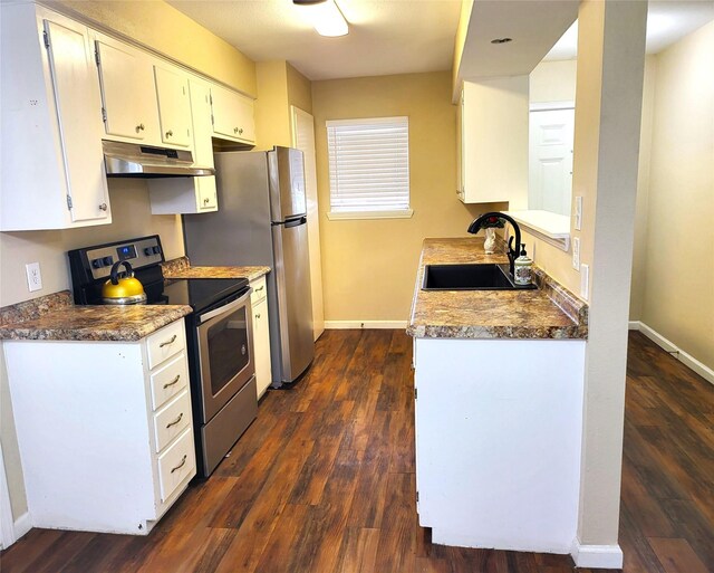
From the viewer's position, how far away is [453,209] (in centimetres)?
484

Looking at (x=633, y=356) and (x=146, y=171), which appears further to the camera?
(x=633, y=356)

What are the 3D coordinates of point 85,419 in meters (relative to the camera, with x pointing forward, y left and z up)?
(2.09, 1.12, -0.55)

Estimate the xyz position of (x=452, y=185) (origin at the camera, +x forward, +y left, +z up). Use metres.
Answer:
(4.80, -0.90, 0.95)

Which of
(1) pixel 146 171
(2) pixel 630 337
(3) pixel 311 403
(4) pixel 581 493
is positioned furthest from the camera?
(2) pixel 630 337

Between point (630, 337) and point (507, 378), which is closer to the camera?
point (507, 378)

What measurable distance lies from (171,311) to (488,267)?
6.14 feet

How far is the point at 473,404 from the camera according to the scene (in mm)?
1880

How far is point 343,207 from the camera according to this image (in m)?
5.03

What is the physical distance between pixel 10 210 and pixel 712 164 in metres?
4.10

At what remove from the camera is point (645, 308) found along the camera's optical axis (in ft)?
15.0

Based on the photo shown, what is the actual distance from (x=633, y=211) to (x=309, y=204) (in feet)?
10.6

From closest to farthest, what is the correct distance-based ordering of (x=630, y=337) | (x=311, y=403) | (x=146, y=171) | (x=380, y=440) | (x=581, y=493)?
(x=581, y=493)
(x=146, y=171)
(x=380, y=440)
(x=311, y=403)
(x=630, y=337)

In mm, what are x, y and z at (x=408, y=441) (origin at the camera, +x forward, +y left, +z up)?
(2834, -290, -867)

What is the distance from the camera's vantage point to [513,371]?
6.02ft

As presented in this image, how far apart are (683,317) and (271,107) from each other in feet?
11.8

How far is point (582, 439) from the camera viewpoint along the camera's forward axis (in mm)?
1819

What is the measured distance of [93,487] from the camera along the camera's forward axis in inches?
83.7

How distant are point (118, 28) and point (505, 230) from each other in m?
2.72

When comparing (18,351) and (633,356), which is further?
(633,356)

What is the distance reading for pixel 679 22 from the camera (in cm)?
344

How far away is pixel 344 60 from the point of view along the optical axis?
163 inches

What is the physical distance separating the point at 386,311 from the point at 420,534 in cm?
318
